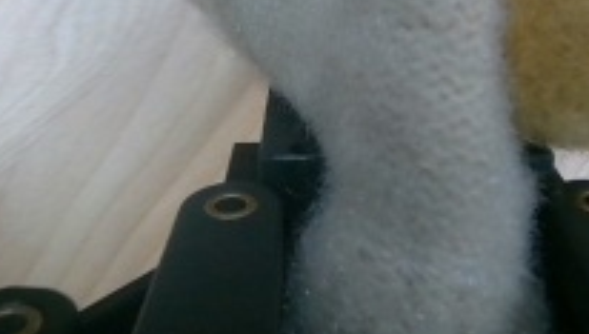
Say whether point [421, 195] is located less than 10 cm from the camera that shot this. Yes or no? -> yes
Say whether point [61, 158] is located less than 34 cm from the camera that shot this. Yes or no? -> yes
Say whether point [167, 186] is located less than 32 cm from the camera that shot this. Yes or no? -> yes
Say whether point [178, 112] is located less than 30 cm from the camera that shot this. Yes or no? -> yes
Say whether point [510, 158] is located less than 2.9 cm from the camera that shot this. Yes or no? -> no
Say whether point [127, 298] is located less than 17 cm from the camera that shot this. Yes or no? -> yes
